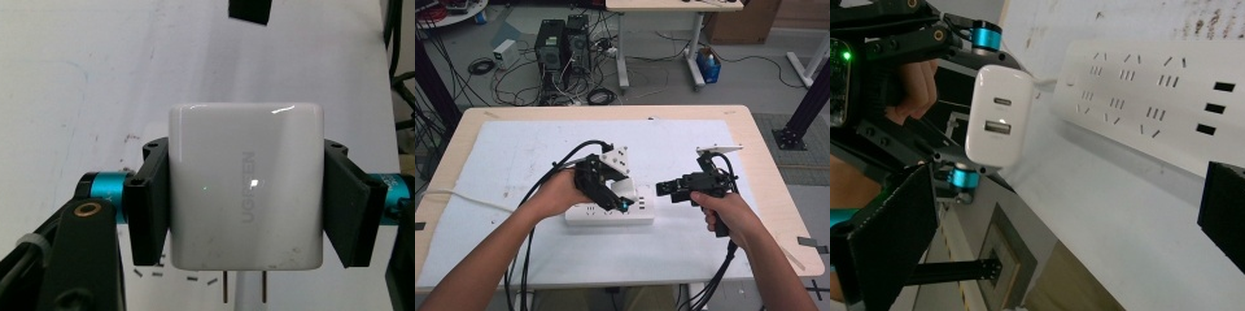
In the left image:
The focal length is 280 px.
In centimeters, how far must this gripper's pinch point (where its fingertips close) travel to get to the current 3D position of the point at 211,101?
17.1

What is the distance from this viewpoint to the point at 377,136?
24.5cm

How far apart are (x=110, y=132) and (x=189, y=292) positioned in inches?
6.41

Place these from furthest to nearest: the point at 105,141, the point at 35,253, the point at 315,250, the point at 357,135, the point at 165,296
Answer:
the point at 105,141 > the point at 357,135 > the point at 165,296 > the point at 315,250 > the point at 35,253

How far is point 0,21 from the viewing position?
339mm

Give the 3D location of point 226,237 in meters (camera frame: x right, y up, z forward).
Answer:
(0.006, -0.025, 0.086)

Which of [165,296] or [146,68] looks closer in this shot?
[165,296]

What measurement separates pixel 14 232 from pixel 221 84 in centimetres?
23.1

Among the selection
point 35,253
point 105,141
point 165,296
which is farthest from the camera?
point 105,141

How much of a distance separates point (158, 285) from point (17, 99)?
24.5 cm

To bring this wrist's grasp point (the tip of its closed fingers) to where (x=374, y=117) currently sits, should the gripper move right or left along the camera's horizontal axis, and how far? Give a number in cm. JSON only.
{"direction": "right", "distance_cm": 13.9}

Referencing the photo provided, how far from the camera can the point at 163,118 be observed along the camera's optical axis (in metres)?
0.27

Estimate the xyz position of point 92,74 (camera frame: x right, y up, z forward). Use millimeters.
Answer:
(-120, 85, 299)

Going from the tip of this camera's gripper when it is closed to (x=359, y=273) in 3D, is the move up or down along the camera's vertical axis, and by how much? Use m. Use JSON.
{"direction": "down", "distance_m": 0.084}

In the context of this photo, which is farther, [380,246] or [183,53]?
[183,53]

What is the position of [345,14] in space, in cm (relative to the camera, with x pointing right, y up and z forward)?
(14.6, 14.9, 29.1)

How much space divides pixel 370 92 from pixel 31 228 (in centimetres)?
33.3

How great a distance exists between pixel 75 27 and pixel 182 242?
1.062 ft

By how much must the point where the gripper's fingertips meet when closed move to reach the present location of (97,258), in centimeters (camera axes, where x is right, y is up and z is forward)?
(-3.5, -1.3, -5.8)

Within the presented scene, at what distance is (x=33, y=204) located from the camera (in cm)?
25.9

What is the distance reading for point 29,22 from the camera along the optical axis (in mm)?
334

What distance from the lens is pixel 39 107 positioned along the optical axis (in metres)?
0.29

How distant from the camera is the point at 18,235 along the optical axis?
0.824 feet

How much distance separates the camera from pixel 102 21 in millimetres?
323

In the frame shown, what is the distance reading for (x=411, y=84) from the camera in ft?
2.98

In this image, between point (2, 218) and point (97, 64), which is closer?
point (2, 218)

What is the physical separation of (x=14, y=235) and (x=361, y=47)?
1.217 ft
